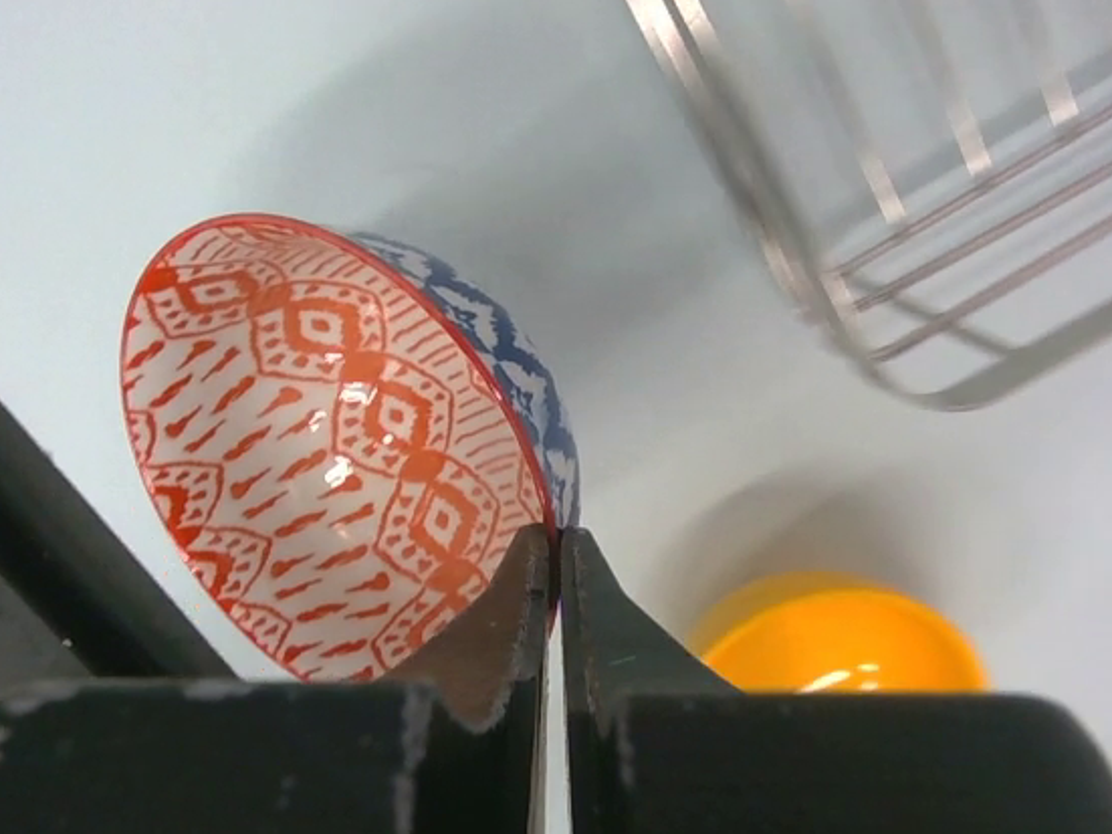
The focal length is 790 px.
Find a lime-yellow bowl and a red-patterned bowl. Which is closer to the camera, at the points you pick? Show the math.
Lime-yellow bowl: pixel (794, 633), depth ≈ 30.6 cm
Red-patterned bowl: pixel (346, 471), depth ≈ 19.6 cm
Comparison: 19.6 < 30.6
Closer to the camera: red-patterned bowl
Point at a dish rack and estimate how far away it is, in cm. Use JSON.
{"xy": [951, 144], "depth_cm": 26.6}
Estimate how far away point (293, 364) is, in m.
0.19
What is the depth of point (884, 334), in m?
0.28
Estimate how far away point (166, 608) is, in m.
0.29
